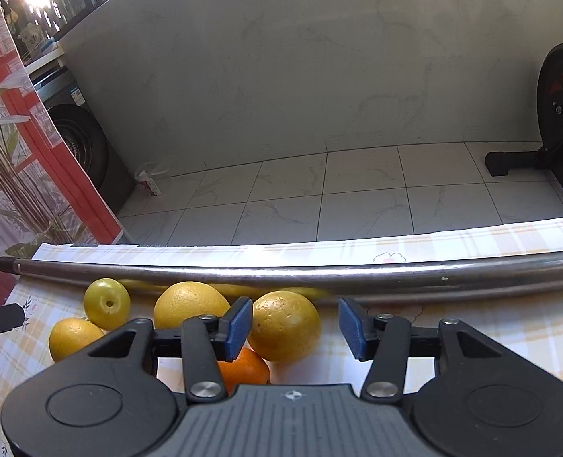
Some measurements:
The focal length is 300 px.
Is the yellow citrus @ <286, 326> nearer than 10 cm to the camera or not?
no
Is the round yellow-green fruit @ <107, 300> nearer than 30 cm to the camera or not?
yes
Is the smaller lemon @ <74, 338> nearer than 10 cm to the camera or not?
no
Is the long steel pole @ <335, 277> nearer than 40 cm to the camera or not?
yes
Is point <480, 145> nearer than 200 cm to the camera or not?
yes
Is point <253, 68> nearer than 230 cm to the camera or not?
yes
